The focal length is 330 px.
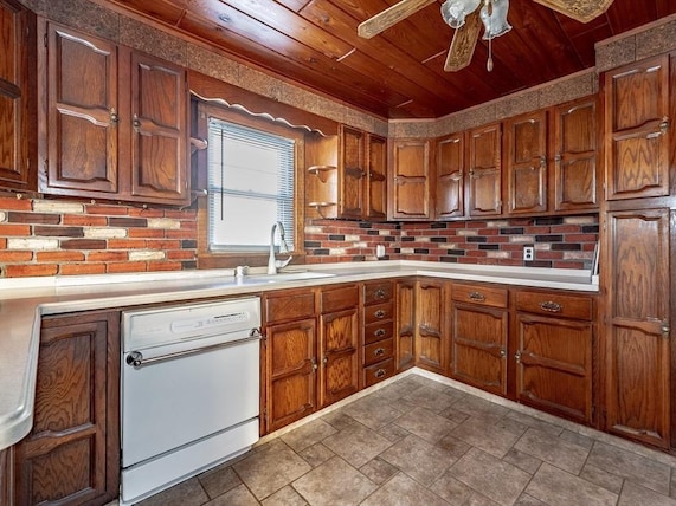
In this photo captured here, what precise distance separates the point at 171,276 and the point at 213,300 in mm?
524

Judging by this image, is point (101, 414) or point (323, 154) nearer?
point (101, 414)

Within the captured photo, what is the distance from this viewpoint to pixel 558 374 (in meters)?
2.14

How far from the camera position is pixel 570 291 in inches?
81.9

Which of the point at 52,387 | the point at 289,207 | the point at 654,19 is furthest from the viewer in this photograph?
the point at 289,207

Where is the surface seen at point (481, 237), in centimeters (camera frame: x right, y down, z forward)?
(134, -15, 309)

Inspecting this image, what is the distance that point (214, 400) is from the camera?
68.8 inches

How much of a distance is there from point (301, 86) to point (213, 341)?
1.99 m

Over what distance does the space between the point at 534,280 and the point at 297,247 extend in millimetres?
1781

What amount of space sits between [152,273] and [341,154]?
1700mm

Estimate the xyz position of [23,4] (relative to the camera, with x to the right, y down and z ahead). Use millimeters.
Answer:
(-1384, -1096, 1482)

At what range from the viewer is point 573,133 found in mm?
2326

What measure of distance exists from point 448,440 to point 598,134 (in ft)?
6.88

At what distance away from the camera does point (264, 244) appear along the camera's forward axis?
265 cm

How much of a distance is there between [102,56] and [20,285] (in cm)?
121

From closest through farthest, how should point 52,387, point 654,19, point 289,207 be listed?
1. point 52,387
2. point 654,19
3. point 289,207

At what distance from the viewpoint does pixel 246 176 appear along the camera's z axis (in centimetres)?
254

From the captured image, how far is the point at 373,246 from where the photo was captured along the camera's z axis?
3454 millimetres

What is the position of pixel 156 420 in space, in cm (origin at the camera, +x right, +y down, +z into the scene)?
(-85, 79, 157)

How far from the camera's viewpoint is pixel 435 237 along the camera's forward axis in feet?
11.3

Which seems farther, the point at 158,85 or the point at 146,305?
the point at 158,85

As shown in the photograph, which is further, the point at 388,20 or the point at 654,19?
the point at 654,19

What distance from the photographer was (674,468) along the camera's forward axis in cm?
174
